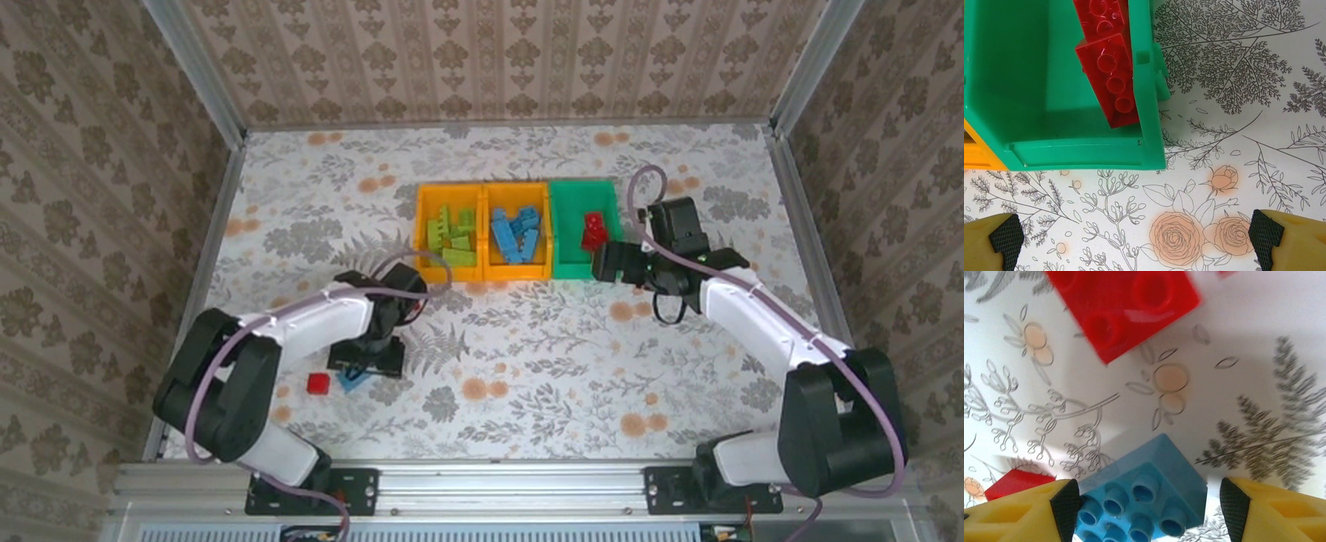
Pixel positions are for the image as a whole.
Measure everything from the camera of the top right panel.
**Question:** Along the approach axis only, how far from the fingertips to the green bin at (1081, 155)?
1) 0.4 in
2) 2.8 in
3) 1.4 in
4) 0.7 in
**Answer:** 2

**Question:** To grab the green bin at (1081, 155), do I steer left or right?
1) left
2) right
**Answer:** 1

